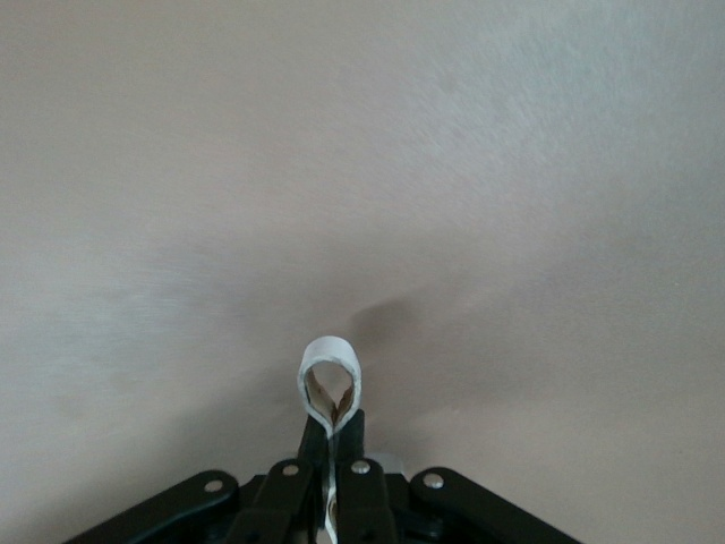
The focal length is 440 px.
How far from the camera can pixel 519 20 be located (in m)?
0.156

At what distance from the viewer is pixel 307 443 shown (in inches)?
5.24

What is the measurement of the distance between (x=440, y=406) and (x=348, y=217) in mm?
86

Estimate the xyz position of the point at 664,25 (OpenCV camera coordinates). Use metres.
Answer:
(0.106, -0.088, 0.154)

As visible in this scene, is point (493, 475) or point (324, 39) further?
point (493, 475)

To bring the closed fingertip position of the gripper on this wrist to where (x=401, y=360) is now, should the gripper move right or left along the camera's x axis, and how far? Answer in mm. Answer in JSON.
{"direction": "right", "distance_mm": 25}

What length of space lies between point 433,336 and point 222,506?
0.325ft

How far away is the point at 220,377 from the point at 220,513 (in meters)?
0.083

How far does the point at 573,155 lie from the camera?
16.2 centimetres

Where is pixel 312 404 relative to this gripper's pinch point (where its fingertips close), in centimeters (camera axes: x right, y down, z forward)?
(-0.7, -1.6, -1.8)

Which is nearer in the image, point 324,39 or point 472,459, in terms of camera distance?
point 324,39

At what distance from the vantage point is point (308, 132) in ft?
0.542

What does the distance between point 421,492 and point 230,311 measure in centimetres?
10.6

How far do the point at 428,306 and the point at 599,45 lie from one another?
11.3cm

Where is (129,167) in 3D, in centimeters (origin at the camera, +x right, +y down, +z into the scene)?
(-9.2, -4.2, 17.0)

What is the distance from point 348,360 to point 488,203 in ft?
0.260

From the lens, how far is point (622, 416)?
178mm

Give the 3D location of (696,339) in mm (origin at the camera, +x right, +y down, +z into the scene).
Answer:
(131, 26, 171)

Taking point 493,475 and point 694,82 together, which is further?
point 493,475

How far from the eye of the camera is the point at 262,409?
0.184m

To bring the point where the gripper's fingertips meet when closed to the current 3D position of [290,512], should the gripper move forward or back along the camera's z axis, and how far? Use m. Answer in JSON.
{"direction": "back", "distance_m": 0.069}

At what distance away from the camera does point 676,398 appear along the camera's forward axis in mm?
176

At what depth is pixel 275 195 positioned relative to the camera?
0.556 feet

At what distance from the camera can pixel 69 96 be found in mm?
167

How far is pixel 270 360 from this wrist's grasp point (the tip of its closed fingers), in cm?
4.1
